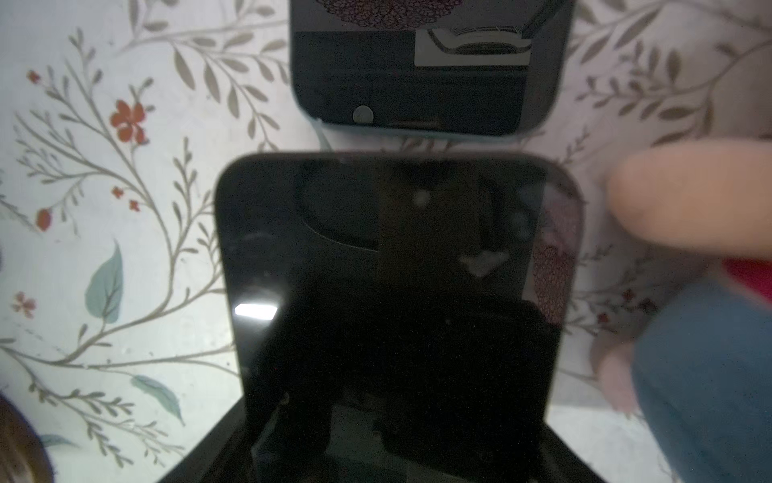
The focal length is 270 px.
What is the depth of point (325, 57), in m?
0.071
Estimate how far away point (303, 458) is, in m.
0.064
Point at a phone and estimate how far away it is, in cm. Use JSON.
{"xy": [438, 66], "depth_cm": 7.0}
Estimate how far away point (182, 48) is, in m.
0.080
